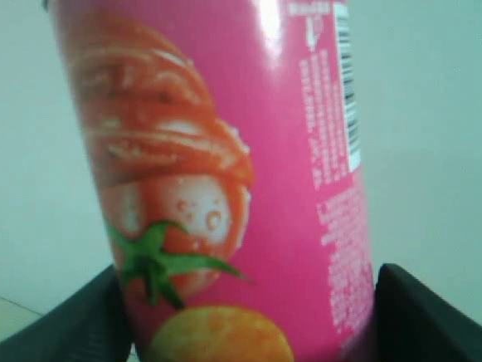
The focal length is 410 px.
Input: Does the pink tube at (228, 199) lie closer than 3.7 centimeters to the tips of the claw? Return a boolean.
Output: False
